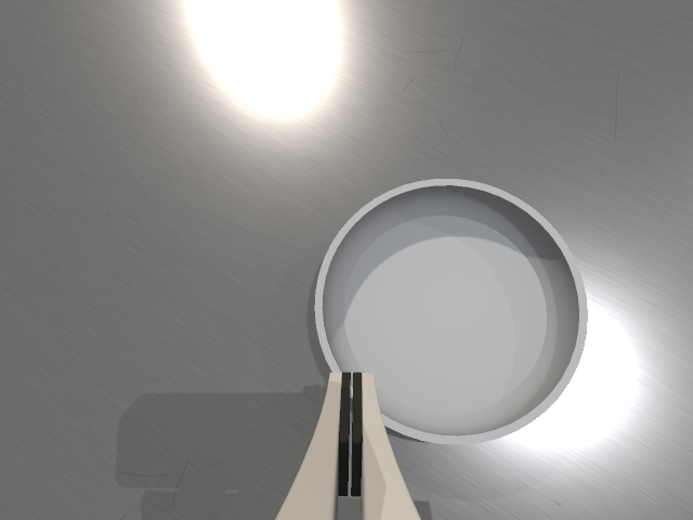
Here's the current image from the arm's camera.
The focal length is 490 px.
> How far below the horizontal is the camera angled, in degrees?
about 74 deg
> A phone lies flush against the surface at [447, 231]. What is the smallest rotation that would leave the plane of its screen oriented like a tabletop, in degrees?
about 0 deg
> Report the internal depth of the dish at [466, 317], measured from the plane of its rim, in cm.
about 1.4 cm
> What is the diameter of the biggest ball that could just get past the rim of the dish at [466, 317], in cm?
about 8.1 cm
